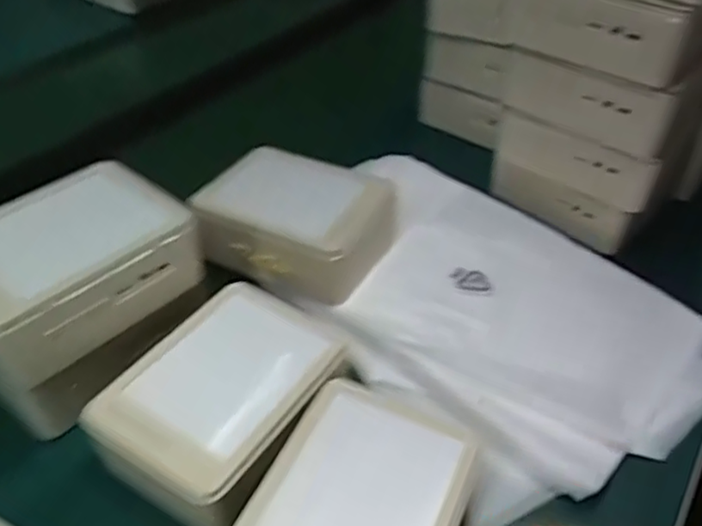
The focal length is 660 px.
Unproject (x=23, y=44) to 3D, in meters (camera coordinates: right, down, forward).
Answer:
(-0.625, -0.418, 1.291)

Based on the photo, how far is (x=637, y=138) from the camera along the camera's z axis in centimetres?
49.0

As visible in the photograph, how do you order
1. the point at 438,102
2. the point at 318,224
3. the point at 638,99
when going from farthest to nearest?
the point at 438,102
the point at 318,224
the point at 638,99

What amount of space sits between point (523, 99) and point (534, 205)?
10.5 centimetres

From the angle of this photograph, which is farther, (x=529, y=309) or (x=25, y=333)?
(x=529, y=309)

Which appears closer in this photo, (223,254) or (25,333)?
(25,333)

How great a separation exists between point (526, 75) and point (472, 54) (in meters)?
0.14

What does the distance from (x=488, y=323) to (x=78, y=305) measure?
0.930ft

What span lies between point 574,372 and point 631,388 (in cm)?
4.2

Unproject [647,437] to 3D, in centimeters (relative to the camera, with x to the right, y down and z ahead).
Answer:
(19.9, 11.7, 43.8)

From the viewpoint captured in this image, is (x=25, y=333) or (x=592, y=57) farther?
(x=592, y=57)

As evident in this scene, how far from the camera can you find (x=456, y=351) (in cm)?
47.4

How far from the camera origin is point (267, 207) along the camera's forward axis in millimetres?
549

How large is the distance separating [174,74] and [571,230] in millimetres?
861

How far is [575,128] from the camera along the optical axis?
0.52 metres

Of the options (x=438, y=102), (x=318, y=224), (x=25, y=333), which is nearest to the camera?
(x=25, y=333)

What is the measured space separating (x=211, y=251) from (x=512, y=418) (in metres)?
0.27

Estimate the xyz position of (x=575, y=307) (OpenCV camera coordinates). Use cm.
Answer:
(17.3, 3.4, 50.8)

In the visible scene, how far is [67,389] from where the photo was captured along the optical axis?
0.44 metres

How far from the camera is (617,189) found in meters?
0.53

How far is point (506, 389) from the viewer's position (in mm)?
453

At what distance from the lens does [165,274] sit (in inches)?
16.98

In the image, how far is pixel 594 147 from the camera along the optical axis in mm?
516
